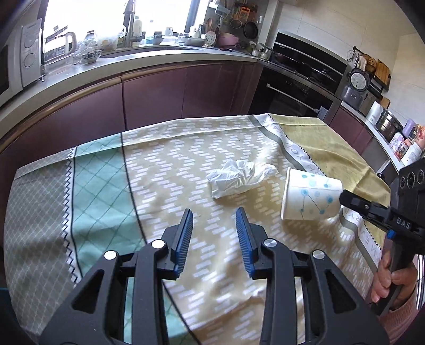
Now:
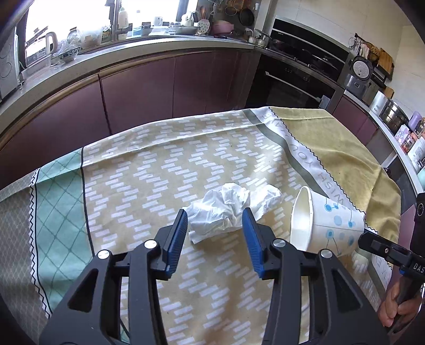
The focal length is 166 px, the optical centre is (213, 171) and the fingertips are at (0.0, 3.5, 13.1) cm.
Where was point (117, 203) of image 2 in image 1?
[155, 172]
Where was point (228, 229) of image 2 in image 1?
[240, 188]
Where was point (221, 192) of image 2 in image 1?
[236, 161]
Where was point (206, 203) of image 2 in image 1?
[226, 169]
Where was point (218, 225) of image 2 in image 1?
[234, 183]
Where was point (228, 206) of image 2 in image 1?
[240, 171]
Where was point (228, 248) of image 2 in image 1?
[239, 204]
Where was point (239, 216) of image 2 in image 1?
[248, 179]
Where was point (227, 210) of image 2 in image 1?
[240, 173]
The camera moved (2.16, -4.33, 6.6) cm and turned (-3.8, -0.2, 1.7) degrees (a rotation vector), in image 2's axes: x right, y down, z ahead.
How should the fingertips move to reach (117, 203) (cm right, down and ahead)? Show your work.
In image 1: (155, 172)
Lens distortion: too large to triangulate
Depth by eye ≈ 14.4 cm
Right of the camera ≈ -9.7 cm
Down from the camera ≈ 3.2 cm
From the fingertips = (right, down, depth) − fingertips = (-9.7, 3.2, 14.4) − (0.0, 3.5, 13.1) = (-9.7, -0.3, 1.3) cm
Is that point where the fingertips would close? no
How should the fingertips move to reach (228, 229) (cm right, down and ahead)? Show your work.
In image 1: (240, 188)
Lens distortion: small
With the camera's turn undone = (240, 188) rotated by (3.8, 0.2, -1.7) degrees = (241, 176)
Parallax in y = 176 − 229 = -53 px
Pixels from centre = 176 − 171 = 5 px
Depth = (focal length × move down − pixels from centre × move ahead) ÷ parallax = (166 × (-4.33) − 5 × 6.6) ÷ (-53) = (-718.78 − 33) ÷ (-53) = -751.78 ÷ (-53) = 14.2 cm
Right of the camera ≈ 1.4 cm
Down from the camera ≈ 5.2 cm
From the fingertips = (right, down, depth) − fingertips = (1.4, 5.2, 14.2) − (0.0, 3.5, 13.1) = (1.4, 1.7, 1.1) cm
Is that point where the fingertips would close? no
